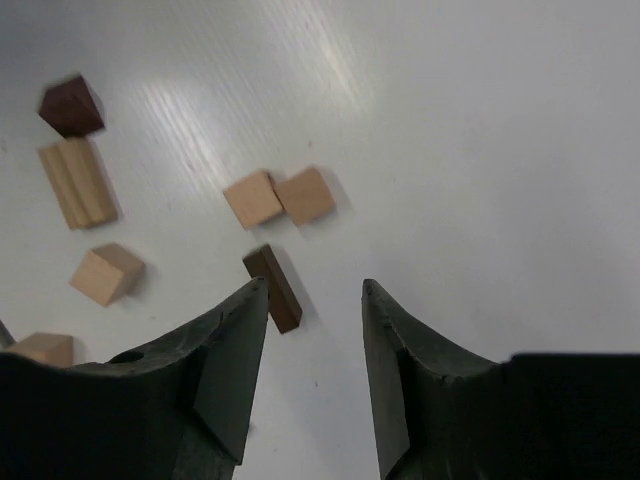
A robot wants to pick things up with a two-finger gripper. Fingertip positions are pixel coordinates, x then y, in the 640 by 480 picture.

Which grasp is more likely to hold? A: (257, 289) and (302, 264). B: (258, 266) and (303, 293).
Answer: A

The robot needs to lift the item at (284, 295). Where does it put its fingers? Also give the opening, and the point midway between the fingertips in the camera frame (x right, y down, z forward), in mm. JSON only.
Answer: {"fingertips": [[258, 291], [303, 268]], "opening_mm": 38, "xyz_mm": [-35, 31, 288]}

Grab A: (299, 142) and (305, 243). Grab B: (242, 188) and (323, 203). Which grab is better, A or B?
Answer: A

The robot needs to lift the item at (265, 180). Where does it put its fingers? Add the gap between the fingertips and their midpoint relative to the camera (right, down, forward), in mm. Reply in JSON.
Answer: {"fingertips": [[277, 153], [287, 236]], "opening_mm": 59, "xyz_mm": [-32, -30, 277]}

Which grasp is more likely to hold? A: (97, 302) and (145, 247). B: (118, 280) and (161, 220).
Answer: A

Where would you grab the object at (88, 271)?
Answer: [[85, 250], [145, 291]]

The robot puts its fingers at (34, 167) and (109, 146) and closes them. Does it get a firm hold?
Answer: Yes

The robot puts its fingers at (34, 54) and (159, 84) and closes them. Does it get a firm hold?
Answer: No

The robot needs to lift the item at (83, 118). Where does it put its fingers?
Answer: [[35, 159], [109, 152]]

